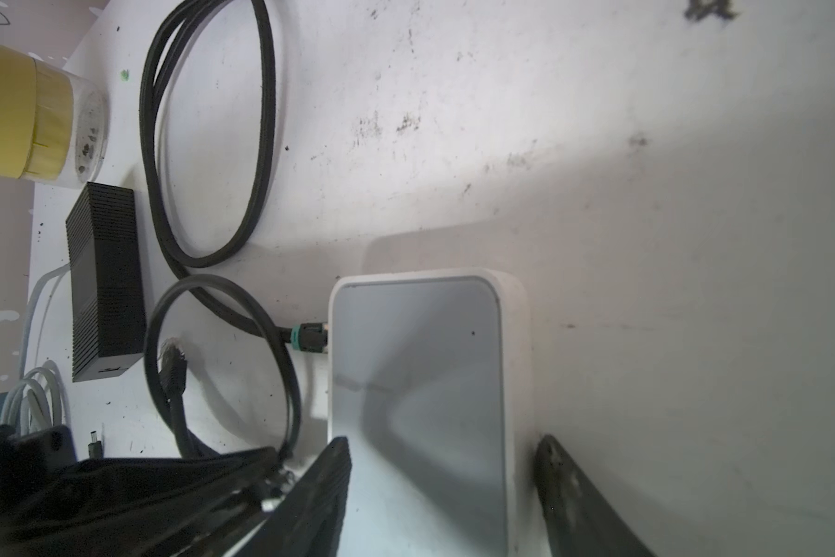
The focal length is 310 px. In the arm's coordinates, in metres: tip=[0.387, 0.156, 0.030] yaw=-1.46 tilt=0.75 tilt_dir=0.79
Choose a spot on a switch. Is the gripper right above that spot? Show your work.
Switch: pixel (419, 367)
Going straight down, the gripper lands at: (442, 453)
Error right in the image ~ -0.004 m
Error up in the image ~ 0.024 m
Image right, in the arm's axes = (cos(yaw), sin(yaw)) = (cos(-1.46), sin(-1.46)) = (0.111, -0.994)
Image up, in the arm's axes = (-sin(yaw), cos(yaw)) = (0.994, 0.111)
Move = error right * image right + error up * image up = -0.004 * (0.111, -0.994) + 0.024 * (0.994, 0.111) = (0.023, 0.007) m
Goal = tip + move = (0.387, 0.156) + (0.023, 0.007) = (0.410, 0.163) m
Length of the move = sqrt(0.023**2 + 0.007**2) = 0.024 m
Lined up (within 0.02 m)? 0.024 >= 0.02, so no
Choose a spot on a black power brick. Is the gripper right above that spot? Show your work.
Black power brick: pixel (105, 280)
Going straight down, the gripper lands at: (442, 453)
Error right in the image ~ -0.294 m
Error up in the image ~ 0.062 m
Image right, in the arm's axes = (cos(yaw), sin(yaw)) = (cos(-1.46), sin(-1.46)) = (0.111, -0.994)
Image up, in the arm's axes = (-sin(yaw), cos(yaw)) = (0.994, 0.111)
Move = error right * image right + error up * image up = -0.294 * (0.111, -0.994) + 0.062 * (0.994, 0.111) = (0.029, 0.299) m
Goal = tip + move = (0.387, 0.156) + (0.029, 0.299) = (0.416, 0.455) m
Length of the move = sqrt(0.029**2 + 0.299**2) = 0.300 m
Lined up (within 0.02 m)? 0.300 >= 0.02, so no
